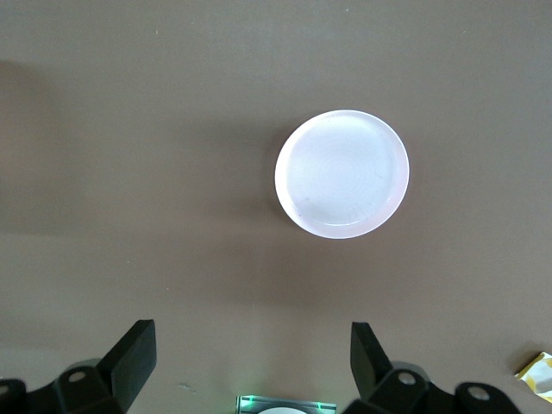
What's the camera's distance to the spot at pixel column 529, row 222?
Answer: 19.3 inches.
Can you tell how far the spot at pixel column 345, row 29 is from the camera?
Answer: 16.1 inches.
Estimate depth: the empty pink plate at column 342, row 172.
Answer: 18.5 inches.
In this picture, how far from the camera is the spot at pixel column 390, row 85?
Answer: 16.9 inches.
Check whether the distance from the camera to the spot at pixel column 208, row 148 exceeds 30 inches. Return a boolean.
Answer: False
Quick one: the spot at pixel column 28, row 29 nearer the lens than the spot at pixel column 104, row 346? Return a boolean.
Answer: True
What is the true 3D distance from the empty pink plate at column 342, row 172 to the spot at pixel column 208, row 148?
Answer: 7.6 inches.
